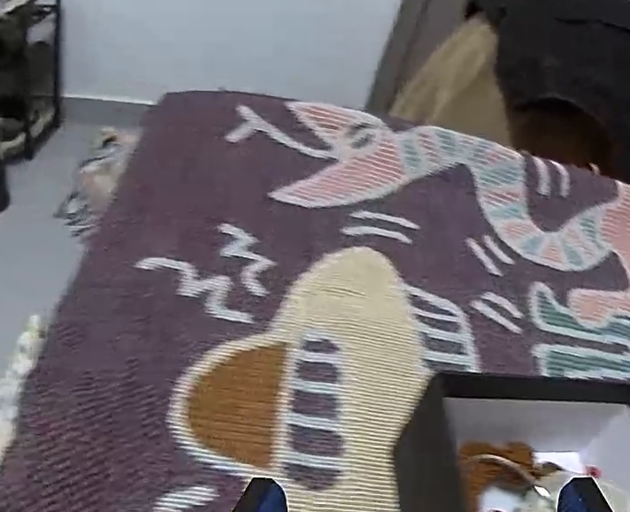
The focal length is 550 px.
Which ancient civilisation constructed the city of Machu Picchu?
Machu Picchu was constructed by the Inca civilisation in the fifteenth century.
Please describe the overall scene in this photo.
The photo shows an indoor scene dominated by a purple woven textile decorated with a snake-like creature and other stylised shapes in pink, cream, brown and blue-green. An open box with a dark exterior and a pale interior sits at the lower right, holding a few small items. In the background there are a pale wall, a grey floor, a dark rack at the left and a partly visible person in dark clothing at the upper right.
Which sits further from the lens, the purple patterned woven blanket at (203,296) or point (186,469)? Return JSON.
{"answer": "purple patterned woven blanket at (203,296)"}
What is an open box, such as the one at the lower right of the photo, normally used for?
An open box of this kind is normally used for holding and storing items.
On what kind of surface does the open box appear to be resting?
The box appears to be resting on a surface covered with a patterned woven textile.
